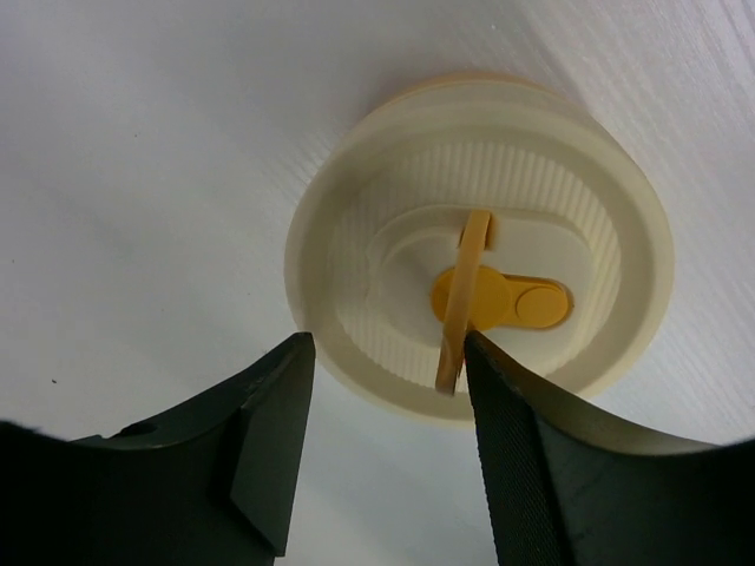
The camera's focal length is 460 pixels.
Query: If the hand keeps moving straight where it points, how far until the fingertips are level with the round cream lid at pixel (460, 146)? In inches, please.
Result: 0.8 in
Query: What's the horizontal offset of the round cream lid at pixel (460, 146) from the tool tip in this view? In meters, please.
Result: right: 0.018 m
